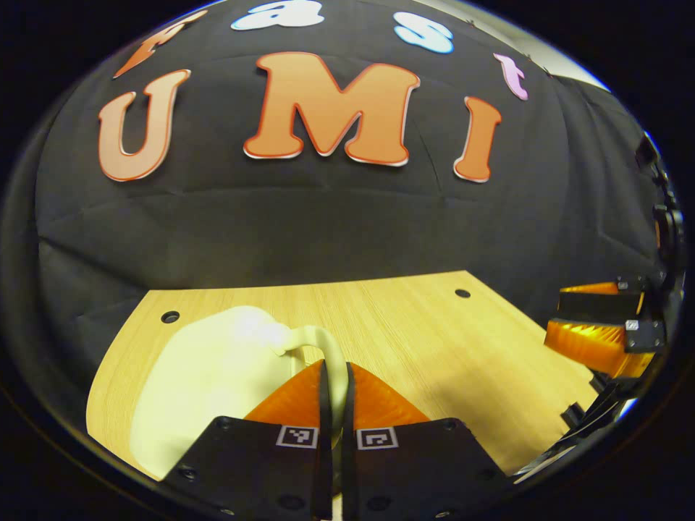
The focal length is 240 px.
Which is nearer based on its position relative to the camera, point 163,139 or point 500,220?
point 163,139

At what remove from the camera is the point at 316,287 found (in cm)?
69.1

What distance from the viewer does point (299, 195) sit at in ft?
1.716

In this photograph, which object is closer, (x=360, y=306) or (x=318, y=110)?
(x=318, y=110)

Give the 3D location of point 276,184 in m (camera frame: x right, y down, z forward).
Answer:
(-0.162, -0.202, 0.493)

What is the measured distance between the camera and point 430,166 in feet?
1.759

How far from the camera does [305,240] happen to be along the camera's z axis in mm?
596

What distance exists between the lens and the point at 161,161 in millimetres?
367

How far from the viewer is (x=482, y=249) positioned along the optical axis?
73.7 cm

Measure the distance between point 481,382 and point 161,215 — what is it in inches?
35.30

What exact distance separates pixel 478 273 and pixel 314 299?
630mm

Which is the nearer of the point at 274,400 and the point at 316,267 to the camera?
the point at 274,400

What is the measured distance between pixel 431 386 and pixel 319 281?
445mm

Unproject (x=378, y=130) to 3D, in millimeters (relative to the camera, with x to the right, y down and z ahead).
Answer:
(76, -343, 458)

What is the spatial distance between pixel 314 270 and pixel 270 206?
9.39 inches

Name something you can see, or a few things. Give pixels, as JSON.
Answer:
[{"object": "handle", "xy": [313, 340]}]

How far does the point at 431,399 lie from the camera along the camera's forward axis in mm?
352

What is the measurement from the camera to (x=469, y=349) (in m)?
0.474
